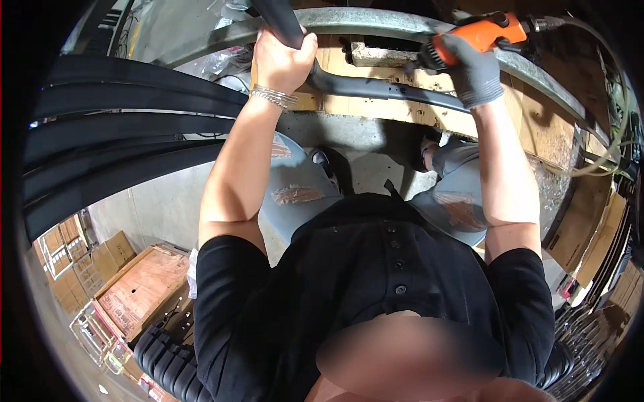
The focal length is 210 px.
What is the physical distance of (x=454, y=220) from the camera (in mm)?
334

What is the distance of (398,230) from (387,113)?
12.04 inches

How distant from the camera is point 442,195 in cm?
36.8

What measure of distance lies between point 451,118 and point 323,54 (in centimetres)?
32.7

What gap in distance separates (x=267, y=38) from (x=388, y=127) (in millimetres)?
567

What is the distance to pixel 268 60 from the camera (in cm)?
18.2

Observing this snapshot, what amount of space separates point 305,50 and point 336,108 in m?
0.234

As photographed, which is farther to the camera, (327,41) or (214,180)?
(327,41)

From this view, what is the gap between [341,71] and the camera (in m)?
0.388

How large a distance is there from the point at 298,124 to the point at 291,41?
0.543 m

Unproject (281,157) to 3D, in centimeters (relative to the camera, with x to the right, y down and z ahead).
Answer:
(-11.0, -9.3, 39.2)

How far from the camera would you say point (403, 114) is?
1.347 ft

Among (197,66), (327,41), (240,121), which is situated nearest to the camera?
(240,121)

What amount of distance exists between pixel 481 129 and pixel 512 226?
0.452ft

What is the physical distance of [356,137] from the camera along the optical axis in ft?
2.258

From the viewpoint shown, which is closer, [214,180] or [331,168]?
[214,180]

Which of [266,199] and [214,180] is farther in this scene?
[266,199]

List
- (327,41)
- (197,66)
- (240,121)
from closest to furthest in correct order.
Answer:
(240,121), (327,41), (197,66)

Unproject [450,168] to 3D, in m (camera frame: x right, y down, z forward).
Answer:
(0.228, -0.073, 0.373)

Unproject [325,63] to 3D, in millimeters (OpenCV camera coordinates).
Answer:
(-28, -317, 387)

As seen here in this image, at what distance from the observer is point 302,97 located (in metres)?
0.424

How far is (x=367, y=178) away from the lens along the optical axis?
740mm

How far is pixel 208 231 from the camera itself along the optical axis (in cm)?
21.5
